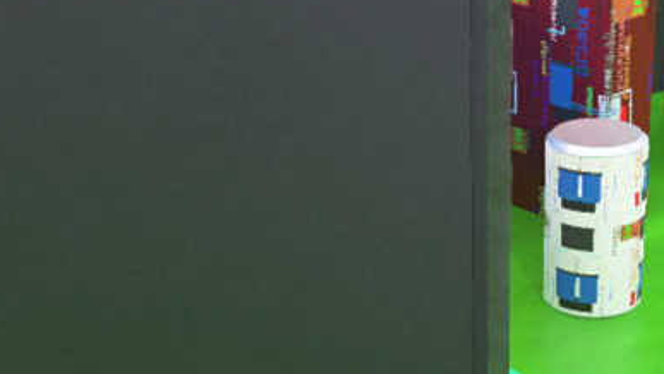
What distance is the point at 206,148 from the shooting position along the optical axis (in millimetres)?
466

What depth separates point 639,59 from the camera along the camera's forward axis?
1019 mm

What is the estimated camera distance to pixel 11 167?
1.573ft

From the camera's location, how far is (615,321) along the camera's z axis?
92.3 cm

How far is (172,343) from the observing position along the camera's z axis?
0.496m
